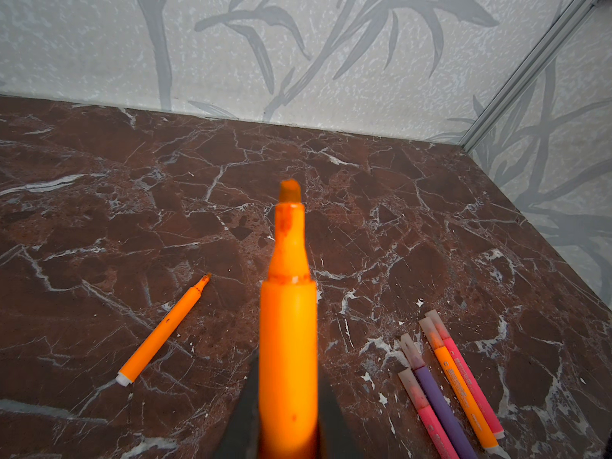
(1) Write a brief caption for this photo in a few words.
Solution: Colorful markers on a veined dark surface
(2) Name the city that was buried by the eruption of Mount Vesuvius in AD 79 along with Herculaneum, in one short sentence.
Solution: The city was Pompeii.
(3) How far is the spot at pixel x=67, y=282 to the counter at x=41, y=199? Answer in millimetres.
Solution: 123
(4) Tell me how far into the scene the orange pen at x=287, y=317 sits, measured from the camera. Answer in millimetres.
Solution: 62
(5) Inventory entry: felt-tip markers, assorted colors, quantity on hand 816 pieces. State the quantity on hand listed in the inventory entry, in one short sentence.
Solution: The quantity on hand is 816 pieces.
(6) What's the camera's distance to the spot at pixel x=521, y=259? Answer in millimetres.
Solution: 516
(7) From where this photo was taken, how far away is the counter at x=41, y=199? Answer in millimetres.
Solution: 295
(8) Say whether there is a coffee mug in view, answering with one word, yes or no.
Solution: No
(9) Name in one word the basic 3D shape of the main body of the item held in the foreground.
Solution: Cylinder
